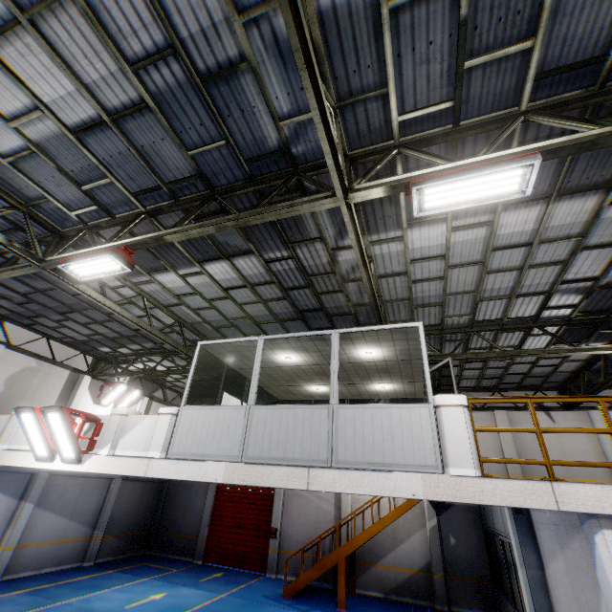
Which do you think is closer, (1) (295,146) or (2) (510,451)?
(1) (295,146)

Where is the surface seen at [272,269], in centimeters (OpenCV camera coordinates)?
(-98, -106, 884)

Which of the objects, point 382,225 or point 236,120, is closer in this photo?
point 236,120

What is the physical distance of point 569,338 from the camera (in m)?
11.1

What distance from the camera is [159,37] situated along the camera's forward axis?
4387 millimetres

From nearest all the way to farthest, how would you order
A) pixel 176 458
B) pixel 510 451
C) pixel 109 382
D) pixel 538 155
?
1. pixel 538 155
2. pixel 176 458
3. pixel 510 451
4. pixel 109 382

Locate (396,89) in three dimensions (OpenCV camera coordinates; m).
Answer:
(1.40, -3.35, 4.73)

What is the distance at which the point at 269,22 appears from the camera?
416 centimetres

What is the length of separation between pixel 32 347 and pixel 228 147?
14213 millimetres

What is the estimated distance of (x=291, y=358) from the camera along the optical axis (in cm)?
905

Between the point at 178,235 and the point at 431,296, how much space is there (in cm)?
735

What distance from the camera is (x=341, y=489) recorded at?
568 centimetres

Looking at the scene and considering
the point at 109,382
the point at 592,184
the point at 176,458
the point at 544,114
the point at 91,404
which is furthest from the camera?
the point at 109,382

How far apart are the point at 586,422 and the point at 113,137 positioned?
68.5ft

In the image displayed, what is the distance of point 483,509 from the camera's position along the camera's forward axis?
12.9 m

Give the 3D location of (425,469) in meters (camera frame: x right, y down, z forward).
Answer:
(2.11, 2.89, 5.43)

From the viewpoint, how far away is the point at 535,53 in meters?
4.18

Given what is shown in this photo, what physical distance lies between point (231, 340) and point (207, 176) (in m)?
4.15

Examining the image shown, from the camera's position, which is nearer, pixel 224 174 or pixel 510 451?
pixel 224 174

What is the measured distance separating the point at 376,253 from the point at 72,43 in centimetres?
679

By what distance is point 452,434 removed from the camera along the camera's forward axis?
18.3 ft

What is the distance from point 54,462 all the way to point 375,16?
1181cm

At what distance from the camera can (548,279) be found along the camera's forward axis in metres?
8.37
